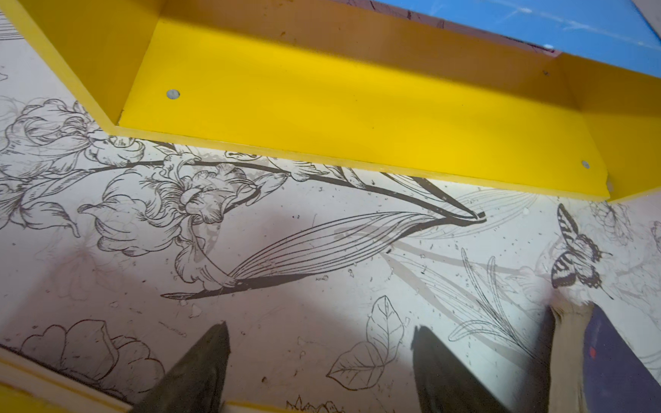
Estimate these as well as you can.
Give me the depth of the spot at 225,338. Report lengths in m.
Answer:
0.093
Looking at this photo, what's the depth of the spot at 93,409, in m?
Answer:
0.106
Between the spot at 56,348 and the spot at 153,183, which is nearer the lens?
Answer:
spot at 56,348
